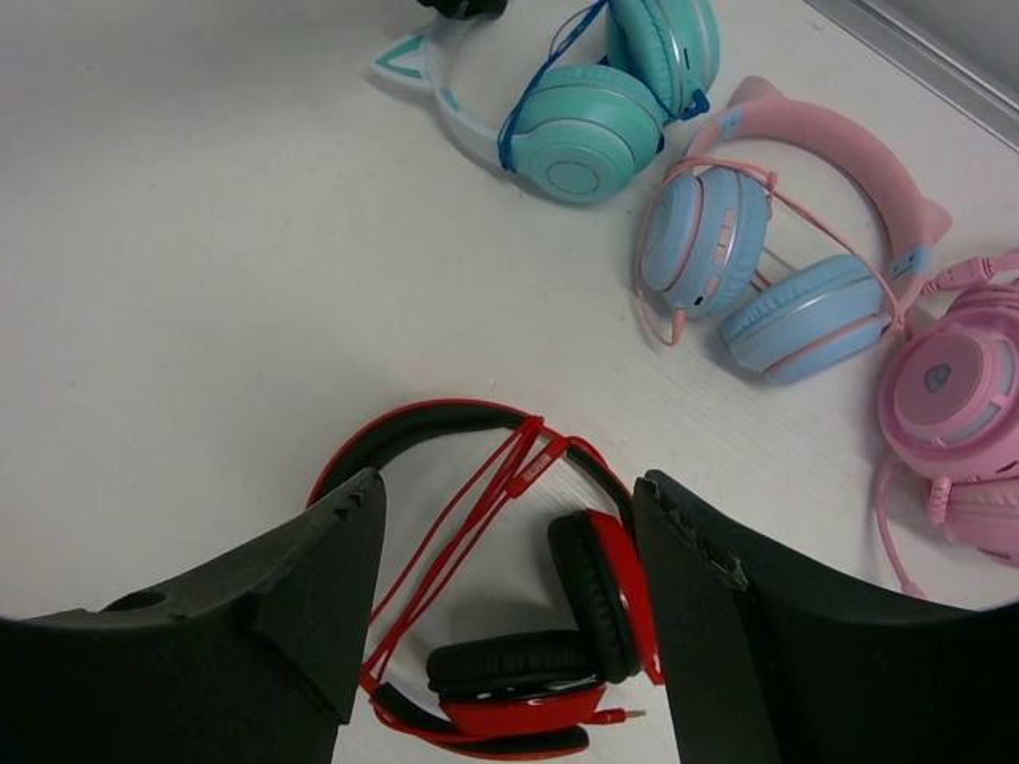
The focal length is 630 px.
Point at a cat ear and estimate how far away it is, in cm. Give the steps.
Pixel: (402, 62)
Opposite edges: (371, 67), (425, 62)
Size in pixels = √((425 − 371)² + (67 − 62)²) = 54 px
Physical size ≈ 3.6 cm
Depth = focal length × physical size / size in pixels = 630 × 3.6 / 54 = 42.0 cm
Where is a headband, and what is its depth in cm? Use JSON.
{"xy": [758, 112], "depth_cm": 40.3}
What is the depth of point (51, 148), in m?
0.415
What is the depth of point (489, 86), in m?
0.433
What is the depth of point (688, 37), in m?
0.353
